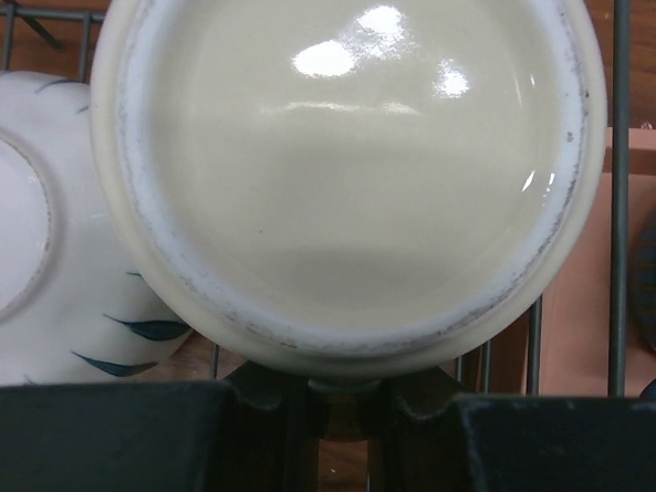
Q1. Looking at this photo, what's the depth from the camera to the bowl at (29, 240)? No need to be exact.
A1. Along the camera's viewing axis, the bowl at (29, 240) is 0.11 meters out.

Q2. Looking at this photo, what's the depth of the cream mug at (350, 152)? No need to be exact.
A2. Along the camera's viewing axis, the cream mug at (350, 152) is 0.08 meters out.

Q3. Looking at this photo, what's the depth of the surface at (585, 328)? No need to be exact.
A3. Along the camera's viewing axis, the surface at (585, 328) is 0.16 meters out.

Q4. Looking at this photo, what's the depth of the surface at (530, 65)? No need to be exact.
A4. Along the camera's viewing axis, the surface at (530, 65) is 0.08 meters out.

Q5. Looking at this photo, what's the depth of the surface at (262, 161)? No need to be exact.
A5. Along the camera's viewing axis, the surface at (262, 161) is 0.08 meters out.

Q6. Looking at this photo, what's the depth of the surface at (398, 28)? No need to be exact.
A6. Along the camera's viewing axis, the surface at (398, 28) is 0.08 meters out.

